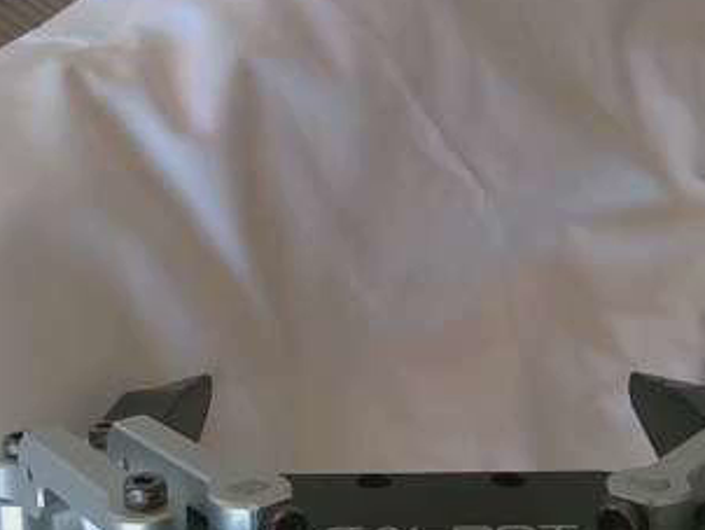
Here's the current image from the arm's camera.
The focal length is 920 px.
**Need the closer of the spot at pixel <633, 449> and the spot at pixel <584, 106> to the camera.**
Should be the spot at pixel <633, 449>.

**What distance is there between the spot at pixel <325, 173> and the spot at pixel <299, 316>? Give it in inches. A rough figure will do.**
My estimate is 2 inches.

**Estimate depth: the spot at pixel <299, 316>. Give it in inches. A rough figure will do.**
It's about 11 inches away.

